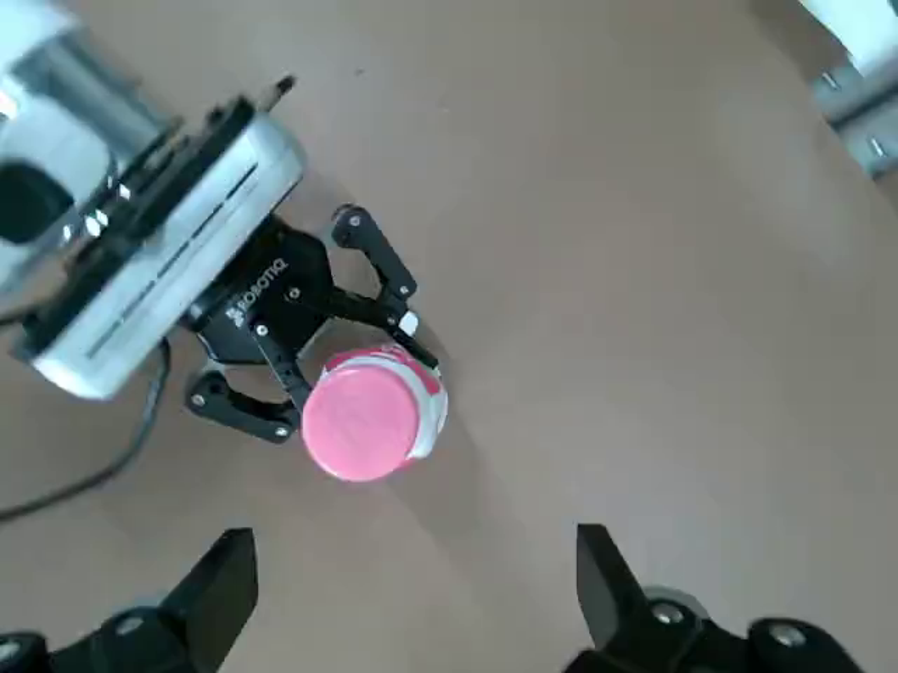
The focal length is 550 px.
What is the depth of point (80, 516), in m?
0.38
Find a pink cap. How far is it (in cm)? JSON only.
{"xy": [359, 414], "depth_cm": 18.6}
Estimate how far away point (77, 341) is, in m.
0.18
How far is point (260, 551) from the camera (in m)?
0.38
